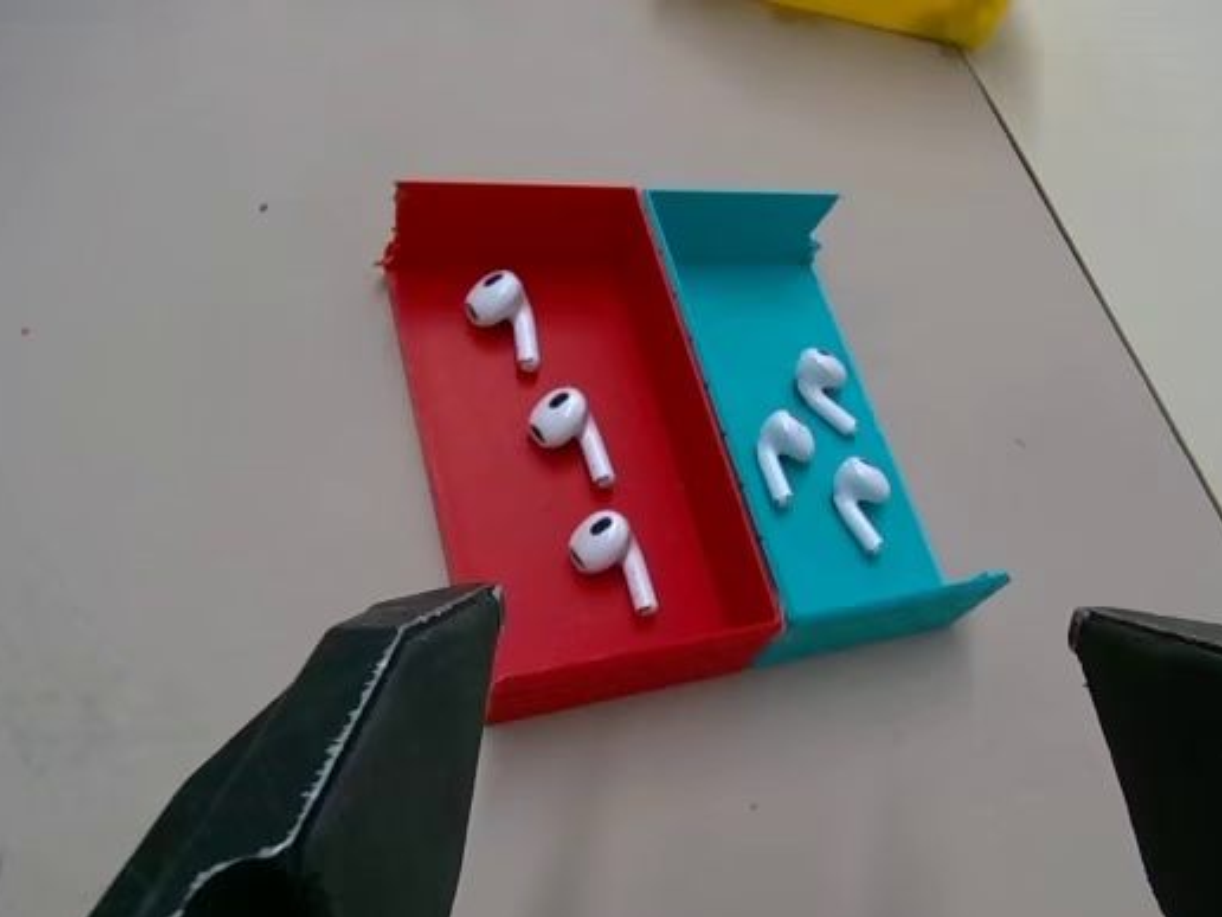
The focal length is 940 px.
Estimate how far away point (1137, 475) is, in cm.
35.5
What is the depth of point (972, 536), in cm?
31.0
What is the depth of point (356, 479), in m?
0.249
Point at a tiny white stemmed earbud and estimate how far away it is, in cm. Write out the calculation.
Position in the image: (818, 373)
Edge pixels: (815, 350), (830, 424)
Size in pixels = √((830 − 815)² + (424 − 350)²) = 76 px
Actual size ≈ 2.5 cm
Distance from the camera = focal length × actual size / size in pixels = 940 × 2.5 / 76 = 30.9 cm
